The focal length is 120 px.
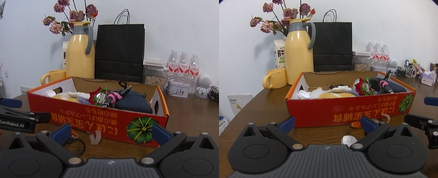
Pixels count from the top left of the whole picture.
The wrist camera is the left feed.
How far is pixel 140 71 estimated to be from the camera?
58.4 centimetres

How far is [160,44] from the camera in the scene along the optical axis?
0.624 meters

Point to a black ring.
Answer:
[75,147]

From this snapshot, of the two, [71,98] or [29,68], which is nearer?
[71,98]

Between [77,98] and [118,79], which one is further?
[118,79]

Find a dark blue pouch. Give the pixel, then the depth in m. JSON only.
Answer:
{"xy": [133, 101], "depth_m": 0.236}

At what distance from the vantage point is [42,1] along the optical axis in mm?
797

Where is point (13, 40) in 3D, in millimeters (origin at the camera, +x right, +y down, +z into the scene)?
(-1096, -570, 1028)

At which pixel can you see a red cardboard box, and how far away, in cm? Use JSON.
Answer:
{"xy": [95, 121], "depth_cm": 22.7}

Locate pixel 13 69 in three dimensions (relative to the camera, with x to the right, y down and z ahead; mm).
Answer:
(-1121, -244, 1121)

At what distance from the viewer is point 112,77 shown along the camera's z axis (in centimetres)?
64.2

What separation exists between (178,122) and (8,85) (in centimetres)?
181.8

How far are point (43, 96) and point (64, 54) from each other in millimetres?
442

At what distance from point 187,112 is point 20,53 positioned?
57.48 inches

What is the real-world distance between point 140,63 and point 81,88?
0.988ft

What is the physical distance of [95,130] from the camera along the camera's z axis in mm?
234

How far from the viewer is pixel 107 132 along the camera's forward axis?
22.7 centimetres

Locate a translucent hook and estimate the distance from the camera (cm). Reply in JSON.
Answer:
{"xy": [97, 138], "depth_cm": 20.8}

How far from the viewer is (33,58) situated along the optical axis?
37.99 inches

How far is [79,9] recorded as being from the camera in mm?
721

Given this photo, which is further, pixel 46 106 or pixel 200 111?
pixel 200 111
